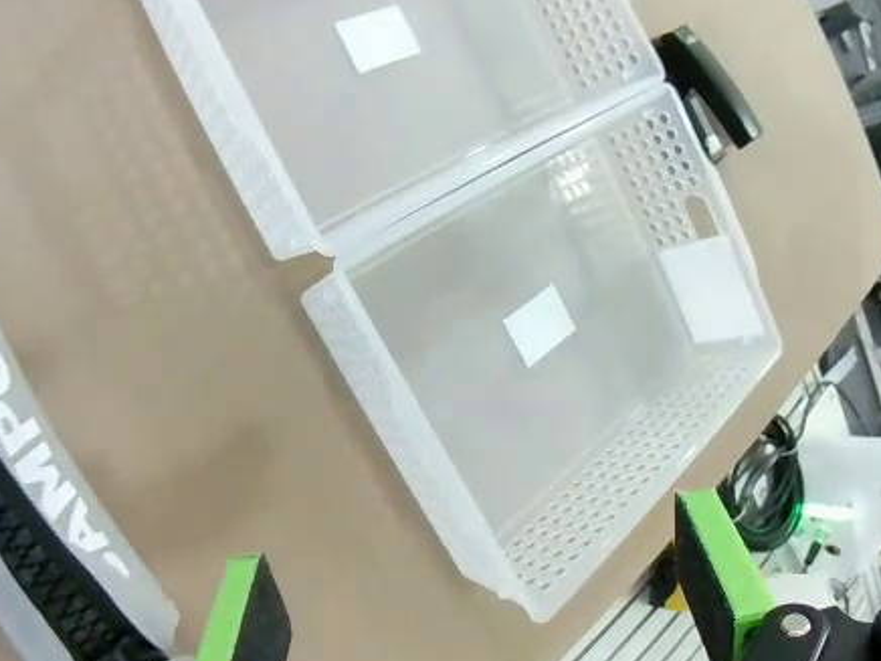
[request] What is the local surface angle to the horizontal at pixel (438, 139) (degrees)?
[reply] ~0°
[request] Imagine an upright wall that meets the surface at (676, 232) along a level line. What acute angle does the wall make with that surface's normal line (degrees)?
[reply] ~86°
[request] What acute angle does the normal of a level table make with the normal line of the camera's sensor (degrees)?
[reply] ~33°
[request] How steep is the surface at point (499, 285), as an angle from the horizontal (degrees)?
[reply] ~1°
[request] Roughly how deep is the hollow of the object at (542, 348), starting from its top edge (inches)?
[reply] ~2.8 inches
